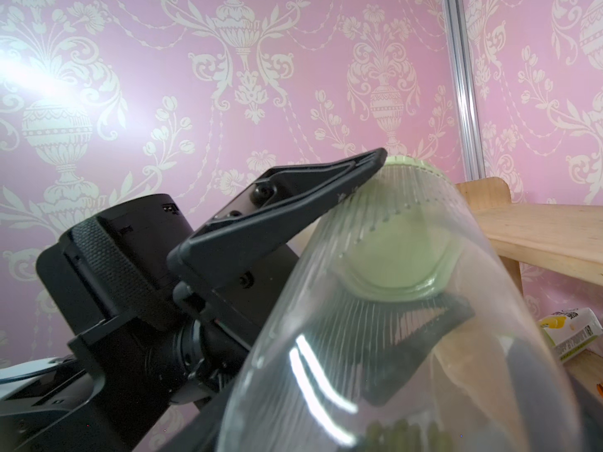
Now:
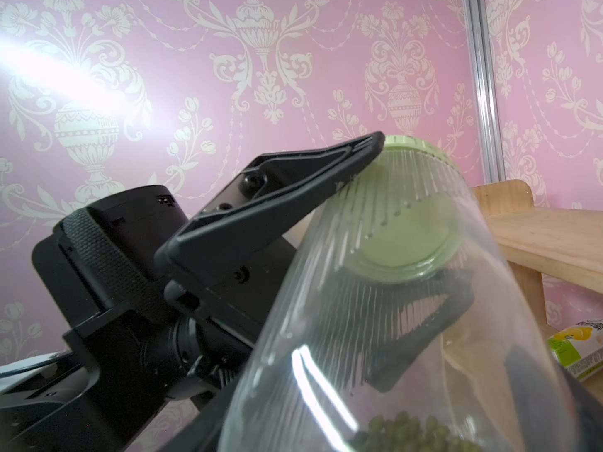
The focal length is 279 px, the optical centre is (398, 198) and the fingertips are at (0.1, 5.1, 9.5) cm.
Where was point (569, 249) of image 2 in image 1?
[537, 237]
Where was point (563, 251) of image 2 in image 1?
[532, 239]
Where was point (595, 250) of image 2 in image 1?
[561, 237]
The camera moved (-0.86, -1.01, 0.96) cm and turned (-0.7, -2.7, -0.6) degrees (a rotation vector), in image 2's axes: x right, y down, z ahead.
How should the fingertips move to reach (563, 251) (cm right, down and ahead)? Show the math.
Match in image 1: (532, 239)
Lens distortion: small
Without the rotation = (532, 239) rotated by (0.7, 2.7, 0.6) degrees = (548, 238)
Parallax in x = 548 - 563 = -15 px
Pixels from centre = 548 - 398 = 150 px
Depth = (focal length × move right - pixels from centre × move ahead) / parallax = (279 × (-0.86) - 150 × 0.96) / (-15) = (-239.94 - 144) / (-15) = -383.94 / (-15) = 25.6 cm
Right of the camera ≈ 15.1 cm
Down from the camera ≈ 4.5 cm
Offset = (right, down, depth) - fingertips = (15.1, 4.5, 25.6) - (0.1, 5.1, 9.5) = (15.0, -0.6, 16.1) cm
Between the fingers? no
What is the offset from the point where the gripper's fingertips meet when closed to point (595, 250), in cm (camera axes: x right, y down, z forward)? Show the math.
Match in image 1: (561, 237)
Lens distortion: small
Without the rotation = (561, 237) rotated by (0.7, 2.7, 0.6) degrees = (578, 236)
Parallax in x = 578 - 595 = -17 px
Pixels from centre = 578 - 398 = 180 px
Depth = (focal length × move right - pixels from centre × move ahead) / parallax = (279 × (-0.86) - 180 × 0.96) / (-17) = (-239.94 - 172.8) / (-17) = -412.74 / (-17) = 24.3 cm
Right of the camera ≈ 17.1 cm
Down from the camera ≈ 4.2 cm
Offset = (right, down, depth) - fingertips = (17.1, 4.2, 24.3) - (0.1, 5.1, 9.5) = (17.0, -0.9, 14.8) cm
Between the fingers? no
